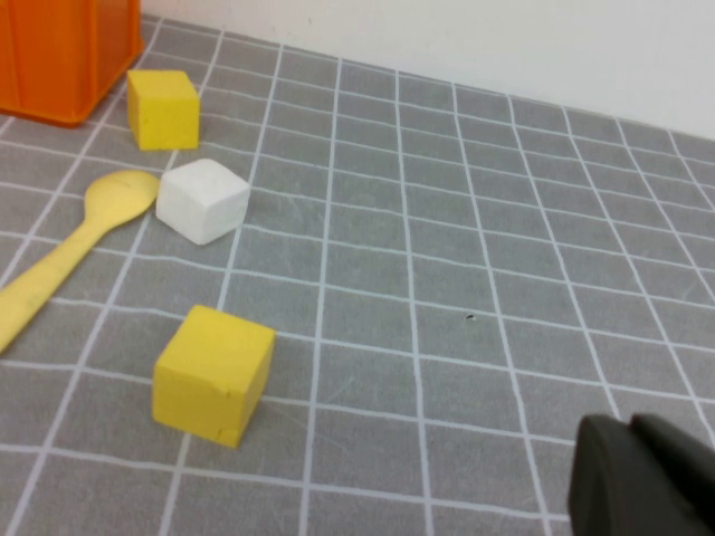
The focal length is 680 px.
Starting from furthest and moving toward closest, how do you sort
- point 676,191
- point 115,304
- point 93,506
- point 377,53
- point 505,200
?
1. point 377,53
2. point 676,191
3. point 505,200
4. point 115,304
5. point 93,506

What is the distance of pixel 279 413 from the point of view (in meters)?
0.285

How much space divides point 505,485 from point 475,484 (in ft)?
0.044

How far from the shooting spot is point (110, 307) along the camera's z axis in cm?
30.8

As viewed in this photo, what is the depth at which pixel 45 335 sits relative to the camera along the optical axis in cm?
28.9

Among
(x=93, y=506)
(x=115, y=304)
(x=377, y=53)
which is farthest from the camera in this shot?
(x=377, y=53)

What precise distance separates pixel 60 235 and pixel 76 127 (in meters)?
0.102

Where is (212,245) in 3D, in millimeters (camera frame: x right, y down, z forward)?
(-75, -20, 356)

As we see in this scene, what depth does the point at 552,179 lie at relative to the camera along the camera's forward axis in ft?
1.604

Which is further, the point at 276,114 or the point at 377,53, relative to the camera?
the point at 377,53

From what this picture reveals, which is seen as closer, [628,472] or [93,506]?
[628,472]

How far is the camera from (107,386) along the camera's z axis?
276 millimetres

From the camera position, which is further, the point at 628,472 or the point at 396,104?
the point at 396,104

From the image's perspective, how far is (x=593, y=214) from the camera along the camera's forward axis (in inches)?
18.23

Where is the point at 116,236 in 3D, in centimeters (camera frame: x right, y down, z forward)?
(-12.1, -2.4, 34.6)

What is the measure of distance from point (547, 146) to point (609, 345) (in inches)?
8.41

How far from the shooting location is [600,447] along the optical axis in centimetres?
10.3

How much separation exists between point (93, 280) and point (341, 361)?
0.400 feet

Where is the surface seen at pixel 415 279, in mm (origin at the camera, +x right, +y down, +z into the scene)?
(33, -2, 371)

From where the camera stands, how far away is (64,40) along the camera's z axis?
369 mm

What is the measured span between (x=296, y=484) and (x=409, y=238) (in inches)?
7.09

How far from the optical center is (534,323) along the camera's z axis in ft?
1.193

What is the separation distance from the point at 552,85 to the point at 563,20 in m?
0.053
